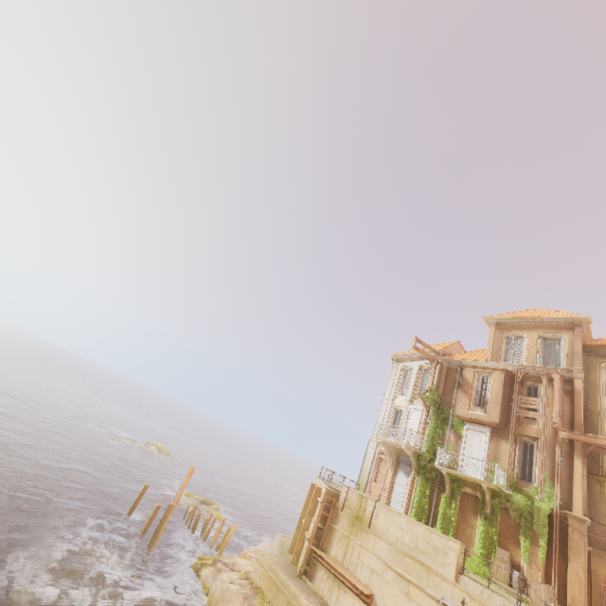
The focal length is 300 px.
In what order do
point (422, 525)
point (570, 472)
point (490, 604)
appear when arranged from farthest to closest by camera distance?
point (570, 472), point (422, 525), point (490, 604)

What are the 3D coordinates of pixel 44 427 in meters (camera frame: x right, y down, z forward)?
(-34.97, 16.87, 41.06)

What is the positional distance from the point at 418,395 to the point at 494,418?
16.7 ft

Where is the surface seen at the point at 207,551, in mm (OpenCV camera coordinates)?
(-7739, 20213, 24641)

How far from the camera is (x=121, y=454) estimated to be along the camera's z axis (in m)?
45.3

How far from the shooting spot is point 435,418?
23.2m

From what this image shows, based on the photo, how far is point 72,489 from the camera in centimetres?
2664

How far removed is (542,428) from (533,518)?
520 centimetres

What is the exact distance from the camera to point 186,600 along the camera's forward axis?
18172mm

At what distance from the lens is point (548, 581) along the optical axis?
15523 mm

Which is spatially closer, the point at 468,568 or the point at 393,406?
the point at 468,568

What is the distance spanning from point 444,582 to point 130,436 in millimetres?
65092

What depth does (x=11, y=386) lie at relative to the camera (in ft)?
188

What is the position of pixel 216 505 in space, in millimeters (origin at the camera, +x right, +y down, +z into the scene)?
(-10347, 24144, 36188)

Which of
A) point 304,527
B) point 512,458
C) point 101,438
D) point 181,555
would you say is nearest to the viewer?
point 512,458

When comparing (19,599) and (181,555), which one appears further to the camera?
(181,555)

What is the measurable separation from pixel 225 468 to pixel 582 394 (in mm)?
76757

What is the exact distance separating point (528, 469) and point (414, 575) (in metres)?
9.93

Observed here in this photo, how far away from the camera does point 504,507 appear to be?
59.6ft

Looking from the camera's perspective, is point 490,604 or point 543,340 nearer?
point 490,604

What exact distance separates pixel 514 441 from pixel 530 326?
28.2 ft

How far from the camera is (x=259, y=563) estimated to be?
19516mm

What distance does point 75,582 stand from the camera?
49.3 feet
